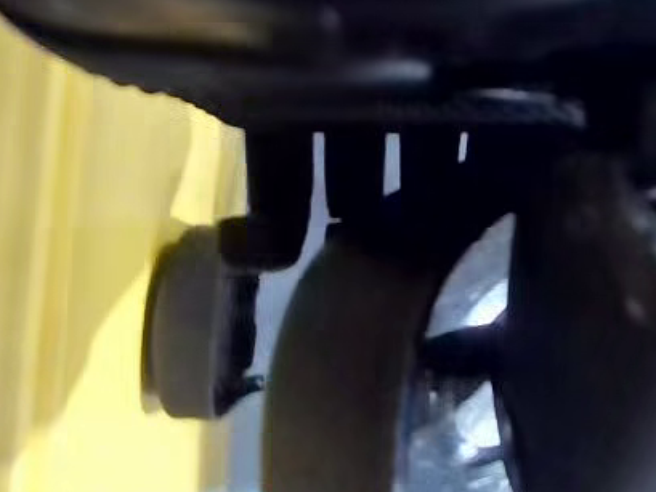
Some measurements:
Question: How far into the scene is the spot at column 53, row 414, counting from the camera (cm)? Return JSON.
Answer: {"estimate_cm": 21.5}

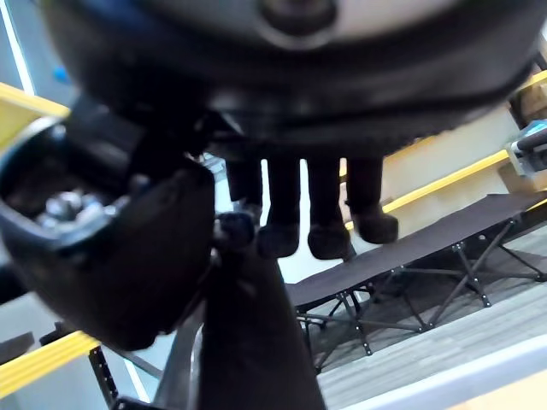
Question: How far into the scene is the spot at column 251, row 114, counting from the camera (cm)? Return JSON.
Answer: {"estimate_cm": 5.3}

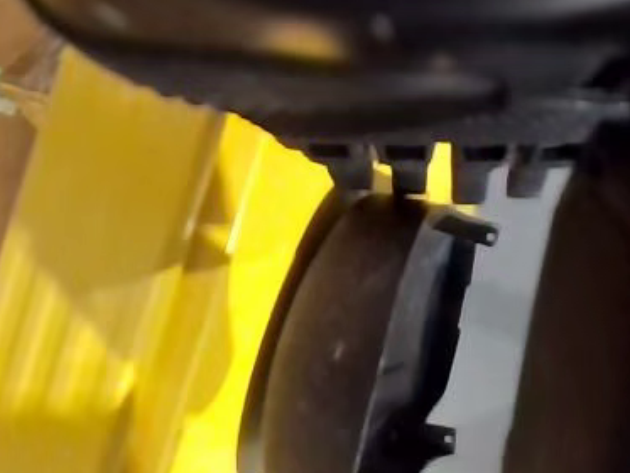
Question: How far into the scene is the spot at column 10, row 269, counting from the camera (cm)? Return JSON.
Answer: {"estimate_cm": 12.9}

